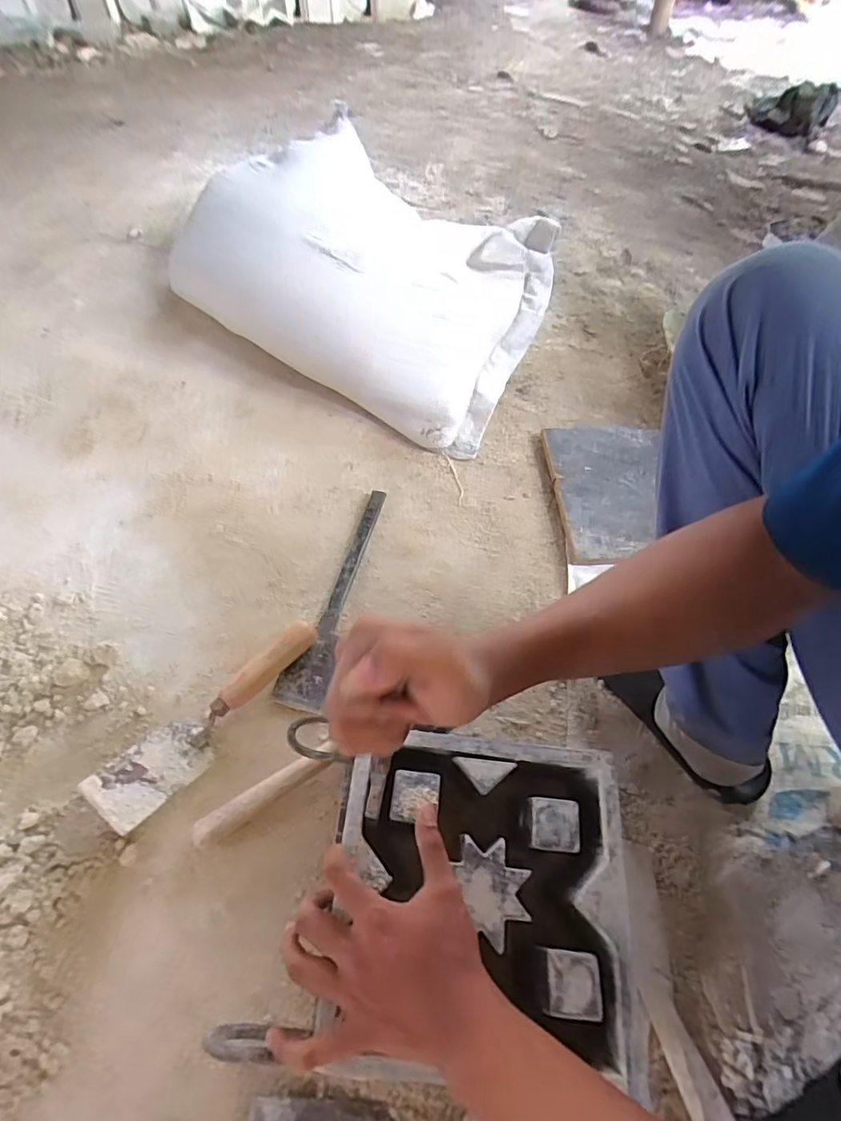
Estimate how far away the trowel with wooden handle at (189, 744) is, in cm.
56.6
